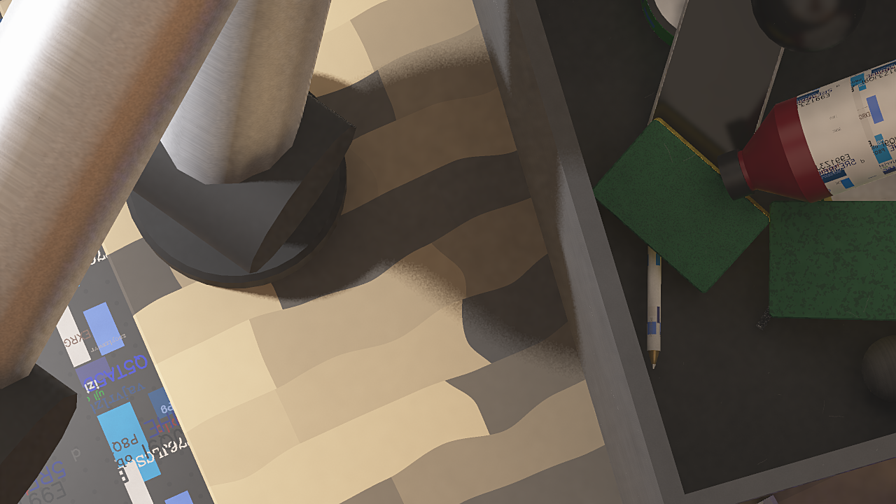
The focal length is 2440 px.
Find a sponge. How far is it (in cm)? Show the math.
Pixel: (680, 205)
Opposite edges: (623, 154), (738, 256)
Apparent size = sqrt((738 - 623)**2 + (256 - 154)**2) = 154 px
True size ~ 9.7 cm
Distance = focal length * true size / apparent size = 2440 * 9.7 / 154 = 153.7 cm
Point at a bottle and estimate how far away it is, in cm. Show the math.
Pixel: (820, 141)
Opposite edges: (800, 95), (836, 194)
Apparent size = sqrt((836 - 800)**2 + (194 - 95)**2) = 105 px
True size ~ 6.4 cm
Distance = focal length * true size / apparent size = 2440 * 6.4 / 105 = 148.7 cm
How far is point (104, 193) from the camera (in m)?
1.030
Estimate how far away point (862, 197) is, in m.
1.556
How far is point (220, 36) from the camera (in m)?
1.222
